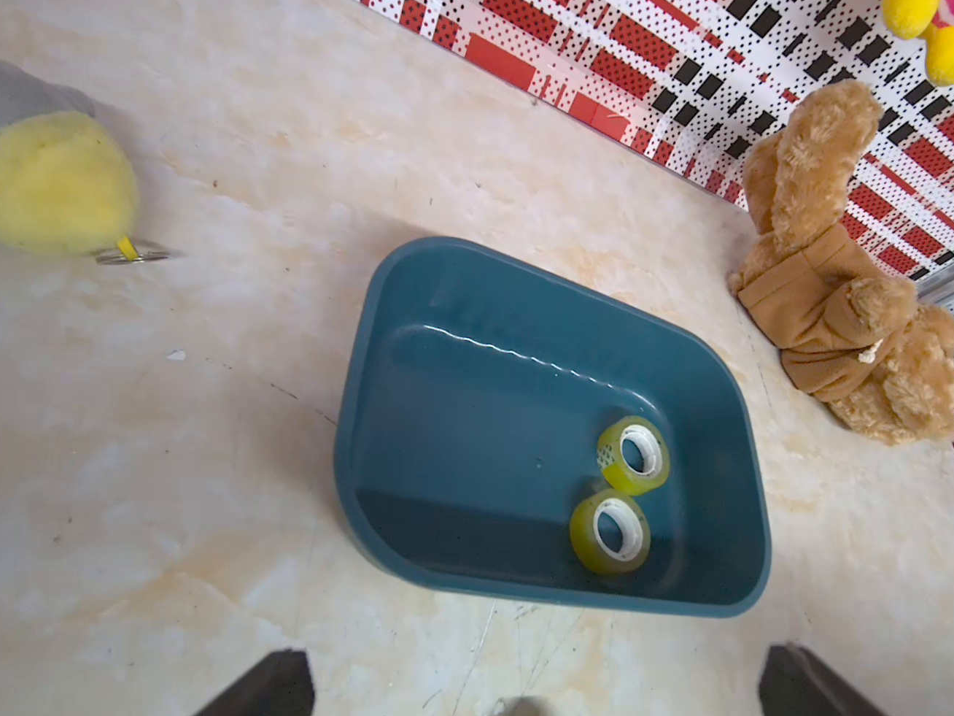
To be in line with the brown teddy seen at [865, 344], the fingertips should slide 28 cm right.
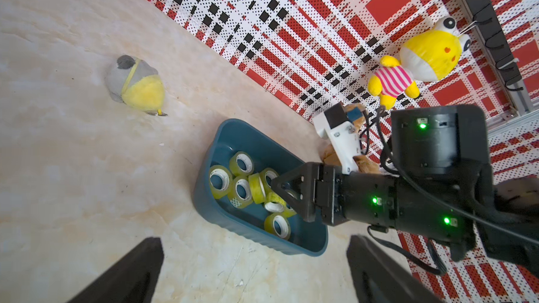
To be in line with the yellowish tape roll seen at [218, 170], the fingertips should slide 6 cm left.
